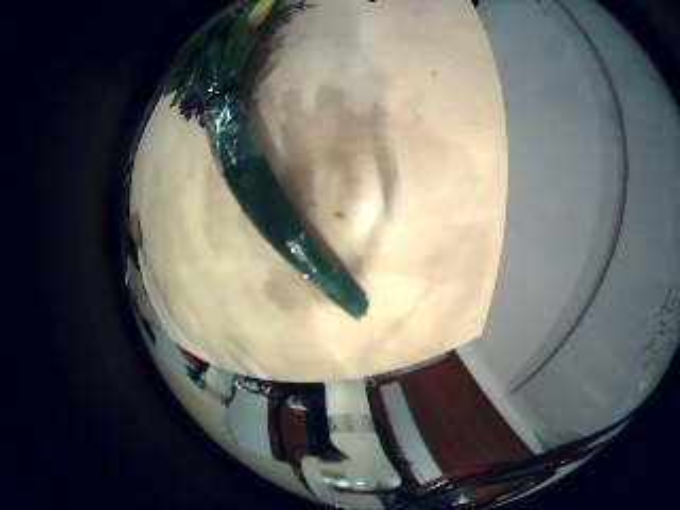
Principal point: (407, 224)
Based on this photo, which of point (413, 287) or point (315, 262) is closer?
point (315, 262)

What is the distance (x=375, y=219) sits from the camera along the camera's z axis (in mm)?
169

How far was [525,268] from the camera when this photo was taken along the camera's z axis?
0.44 m

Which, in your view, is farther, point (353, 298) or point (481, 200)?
point (481, 200)

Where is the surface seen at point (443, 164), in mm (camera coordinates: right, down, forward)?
(40, -71, 179)

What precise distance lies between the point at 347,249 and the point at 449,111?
20.1 cm

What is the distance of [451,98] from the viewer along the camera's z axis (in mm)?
160

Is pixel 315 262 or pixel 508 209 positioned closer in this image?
pixel 315 262

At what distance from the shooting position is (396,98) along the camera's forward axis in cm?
14.4

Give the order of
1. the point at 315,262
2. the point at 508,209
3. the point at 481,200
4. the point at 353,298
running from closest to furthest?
1. the point at 315,262
2. the point at 353,298
3. the point at 481,200
4. the point at 508,209

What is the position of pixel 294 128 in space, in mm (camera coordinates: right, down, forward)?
(-113, -95, 120)

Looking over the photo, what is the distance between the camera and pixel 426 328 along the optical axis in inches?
9.80

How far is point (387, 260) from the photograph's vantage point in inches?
7.28

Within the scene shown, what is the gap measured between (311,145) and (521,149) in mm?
467

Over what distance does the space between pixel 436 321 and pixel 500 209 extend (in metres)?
0.22

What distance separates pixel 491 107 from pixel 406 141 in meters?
0.14

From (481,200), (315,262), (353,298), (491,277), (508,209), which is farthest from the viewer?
(508,209)

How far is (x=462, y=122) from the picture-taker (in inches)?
6.81

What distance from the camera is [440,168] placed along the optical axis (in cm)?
17.9

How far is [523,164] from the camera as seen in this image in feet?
1.17

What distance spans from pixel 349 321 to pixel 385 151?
22.8 centimetres

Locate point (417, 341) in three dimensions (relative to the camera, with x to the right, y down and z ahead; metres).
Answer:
(0.016, 0.216, 0.255)

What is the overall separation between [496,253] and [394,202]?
0.638 feet
